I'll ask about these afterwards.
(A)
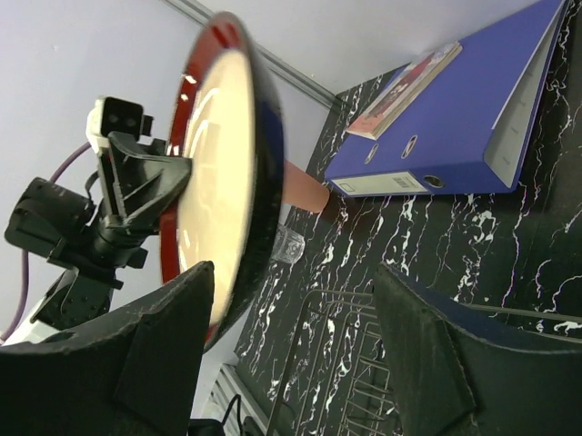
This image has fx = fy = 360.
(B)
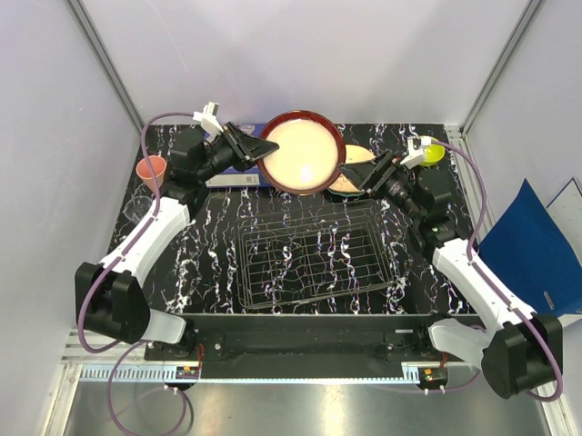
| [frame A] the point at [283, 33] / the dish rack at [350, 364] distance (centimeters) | 66.7 |
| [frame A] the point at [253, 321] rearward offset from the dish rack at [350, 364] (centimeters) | 30.6 |
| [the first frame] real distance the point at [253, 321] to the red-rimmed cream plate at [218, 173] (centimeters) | 65.8 |
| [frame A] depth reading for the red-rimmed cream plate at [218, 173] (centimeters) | 22.5 |
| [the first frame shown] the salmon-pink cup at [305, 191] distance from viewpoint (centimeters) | 72.0 |
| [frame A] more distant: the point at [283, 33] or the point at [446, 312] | point at [283, 33] |
